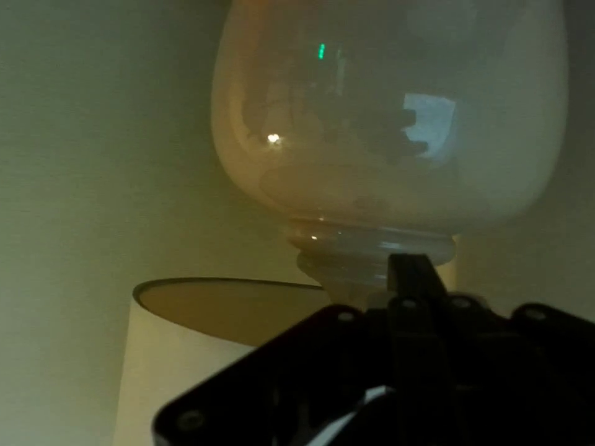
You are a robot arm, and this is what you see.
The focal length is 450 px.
1. Looking at this photo, is point (576, 269) or point (17, 155) farther from where the picture was taken?
Point (17, 155).
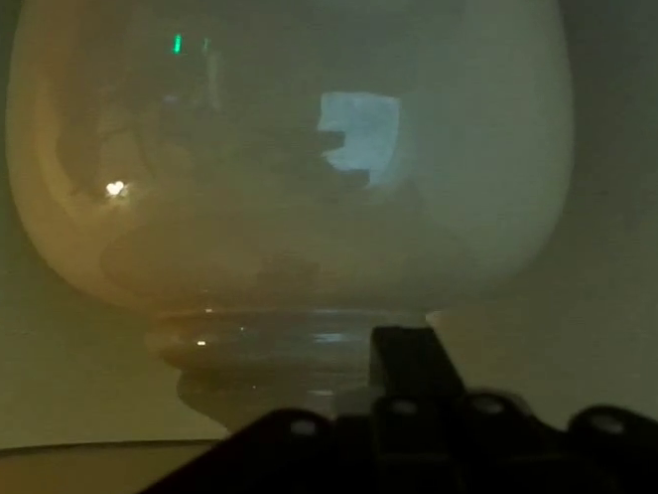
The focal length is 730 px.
2. Looking at this photo, is point (527, 385) or point (439, 239) farther from where the picture was taken?
Point (527, 385).
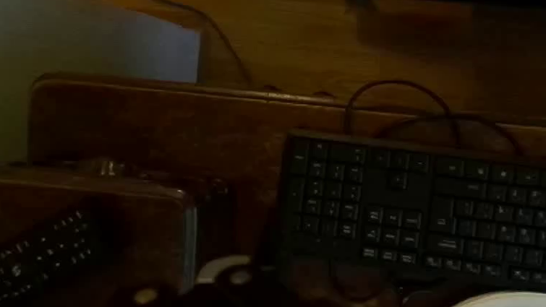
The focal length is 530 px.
3. Looking at this photo, is the black remote seen at (30, 261) or point (66, 29) farther from where the picture was taken?
Point (66, 29).
